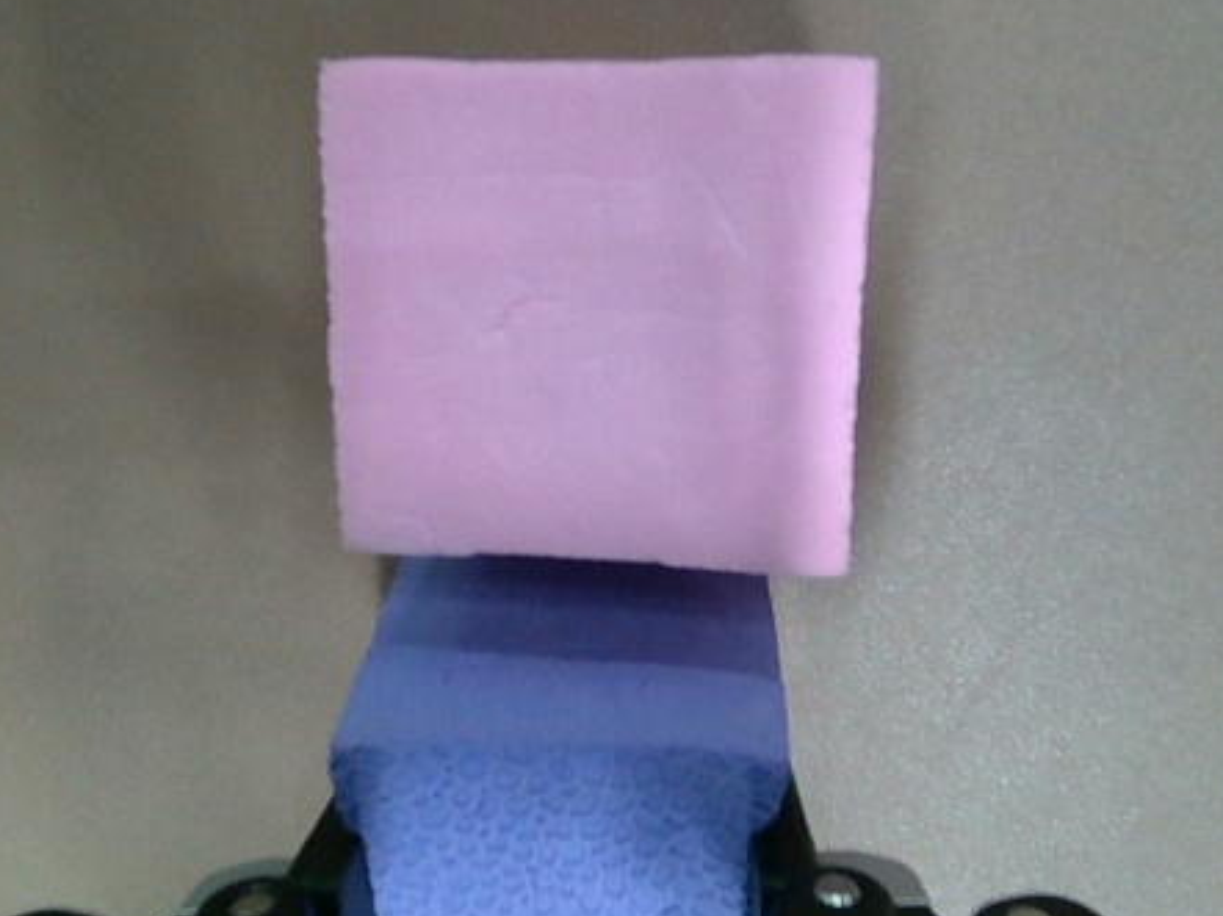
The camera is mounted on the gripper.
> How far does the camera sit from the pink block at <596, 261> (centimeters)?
11.9 cm
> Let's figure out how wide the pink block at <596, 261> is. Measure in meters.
0.060 m
